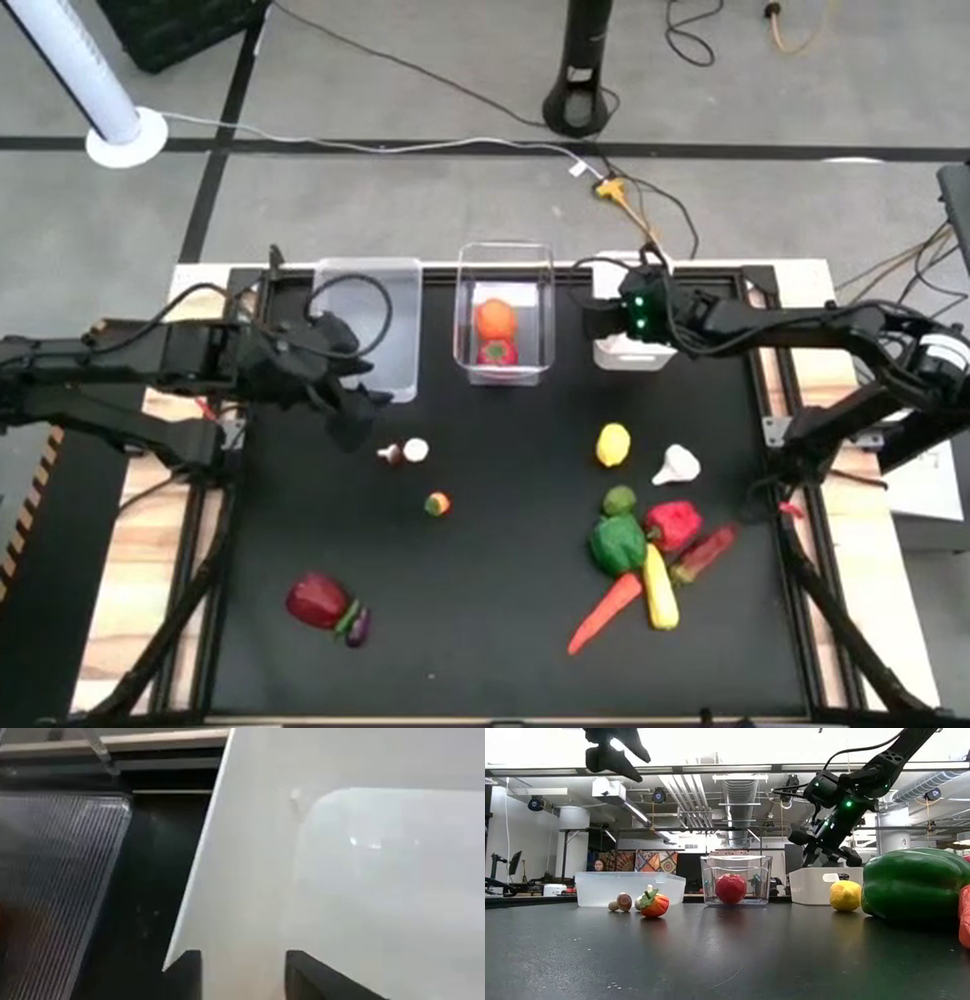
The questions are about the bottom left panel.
hand lined up w/ the white basket at (423, 904) to within 40mm? (yes/no)
Answer:
No.
Determine the axial distance between the fingertips and the white basket at (423, 904). Reply in plain English.
Answer:
The white basket at (423, 904): 59mm.
